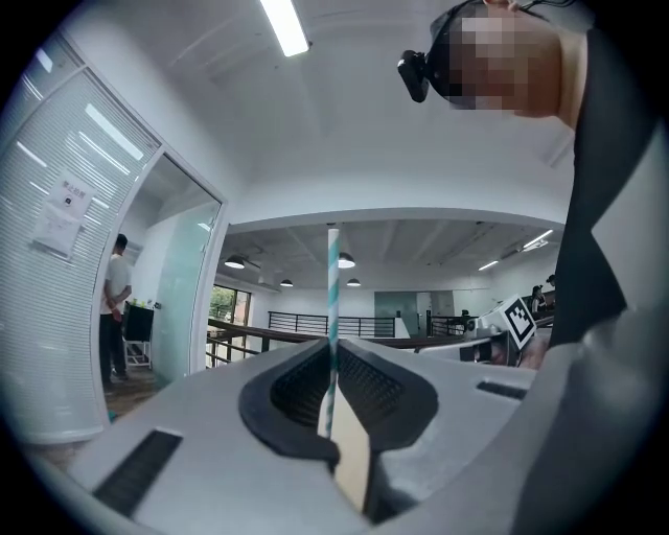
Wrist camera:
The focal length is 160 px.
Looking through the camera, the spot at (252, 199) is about 1.79 meters away.
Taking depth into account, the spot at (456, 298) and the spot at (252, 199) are 8.41 meters apart.
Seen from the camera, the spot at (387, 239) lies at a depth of 5.11 meters.
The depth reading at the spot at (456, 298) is 6.22 meters.
